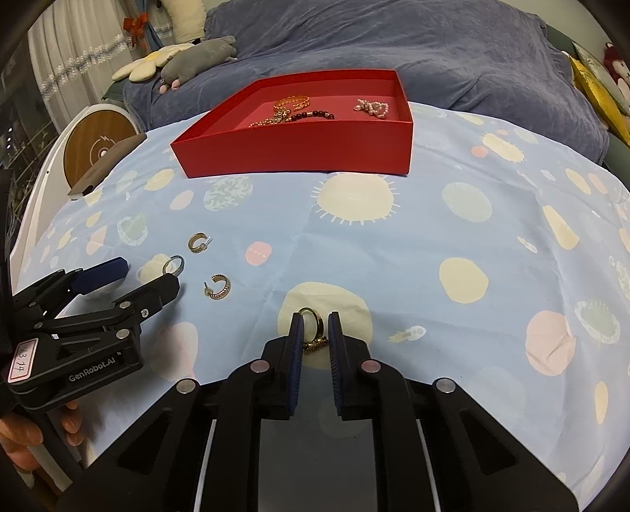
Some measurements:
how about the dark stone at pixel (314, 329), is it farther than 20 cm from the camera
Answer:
No.
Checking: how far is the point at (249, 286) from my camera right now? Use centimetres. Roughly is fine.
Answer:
15
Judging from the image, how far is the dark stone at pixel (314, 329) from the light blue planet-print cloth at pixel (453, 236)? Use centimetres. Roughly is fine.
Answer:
11
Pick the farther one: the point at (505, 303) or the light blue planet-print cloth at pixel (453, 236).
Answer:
light blue planet-print cloth at pixel (453, 236)
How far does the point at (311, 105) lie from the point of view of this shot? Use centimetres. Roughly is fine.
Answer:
33
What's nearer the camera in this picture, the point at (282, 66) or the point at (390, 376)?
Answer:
point at (390, 376)
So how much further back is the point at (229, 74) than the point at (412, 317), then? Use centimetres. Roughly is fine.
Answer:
59
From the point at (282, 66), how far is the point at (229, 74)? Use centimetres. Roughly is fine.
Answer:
23
